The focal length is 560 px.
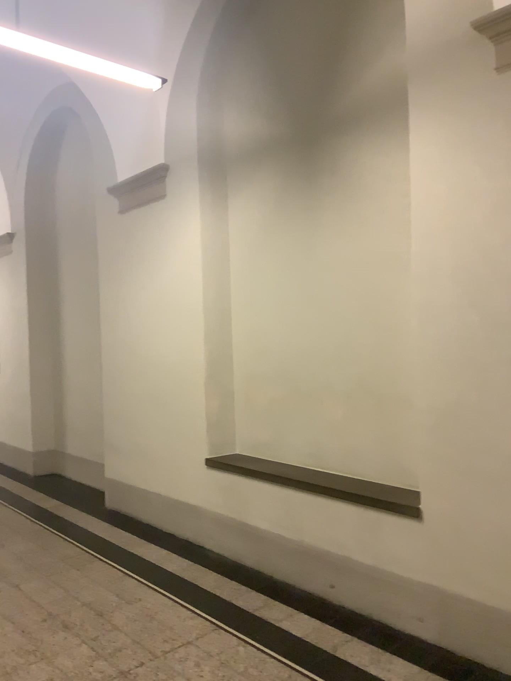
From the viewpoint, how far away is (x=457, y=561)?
2797 millimetres

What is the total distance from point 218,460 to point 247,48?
3.10 metres

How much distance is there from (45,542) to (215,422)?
1.63 meters

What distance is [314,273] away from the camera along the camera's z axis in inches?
150

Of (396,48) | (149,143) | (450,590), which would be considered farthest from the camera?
(149,143)

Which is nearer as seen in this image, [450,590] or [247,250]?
[450,590]

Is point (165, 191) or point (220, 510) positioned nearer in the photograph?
point (220, 510)

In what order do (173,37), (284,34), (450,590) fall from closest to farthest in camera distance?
(450,590) < (284,34) < (173,37)

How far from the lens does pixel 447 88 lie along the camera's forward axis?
2.78 meters

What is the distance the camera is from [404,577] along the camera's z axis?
9.95 feet

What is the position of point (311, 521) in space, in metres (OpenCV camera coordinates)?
(0.36, 1.18, 3.53)

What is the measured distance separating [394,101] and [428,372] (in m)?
1.62

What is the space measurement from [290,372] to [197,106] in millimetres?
2178

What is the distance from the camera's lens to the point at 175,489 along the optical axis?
464 centimetres

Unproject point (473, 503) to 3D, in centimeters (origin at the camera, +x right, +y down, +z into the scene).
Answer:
(106, 82, 272)

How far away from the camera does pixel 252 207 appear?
426 centimetres

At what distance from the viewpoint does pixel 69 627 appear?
3107 millimetres

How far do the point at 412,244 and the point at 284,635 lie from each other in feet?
7.11

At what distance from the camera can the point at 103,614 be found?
10.7 feet

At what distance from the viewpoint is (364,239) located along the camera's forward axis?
350 cm

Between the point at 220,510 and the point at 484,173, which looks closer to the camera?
the point at 484,173

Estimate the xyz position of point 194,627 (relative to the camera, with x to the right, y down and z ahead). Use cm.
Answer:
(-33, 161, 308)

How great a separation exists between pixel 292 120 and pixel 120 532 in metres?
3.49
